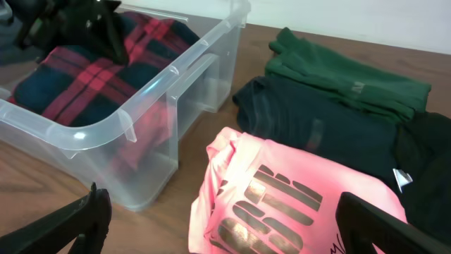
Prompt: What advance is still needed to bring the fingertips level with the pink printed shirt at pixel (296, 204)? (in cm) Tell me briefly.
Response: Roughly 8.3 cm ahead of the tips.

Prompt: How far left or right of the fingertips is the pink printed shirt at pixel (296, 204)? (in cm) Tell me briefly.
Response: 6.4 cm right or so.

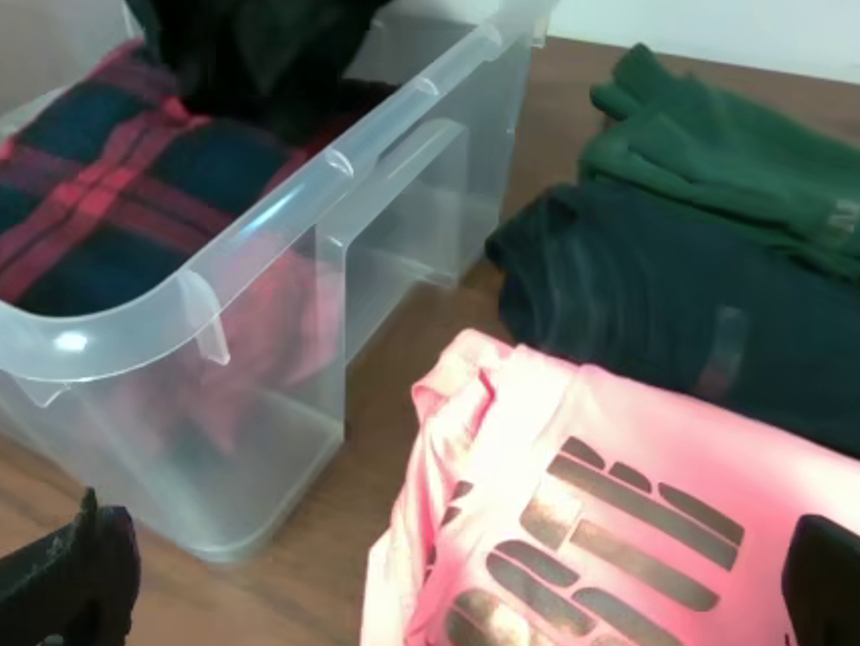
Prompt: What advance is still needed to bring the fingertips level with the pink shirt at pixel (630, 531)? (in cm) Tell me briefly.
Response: Roughly 9.0 cm ahead of the tips.

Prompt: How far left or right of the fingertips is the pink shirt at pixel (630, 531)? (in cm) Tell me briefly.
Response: 5.3 cm right or so.

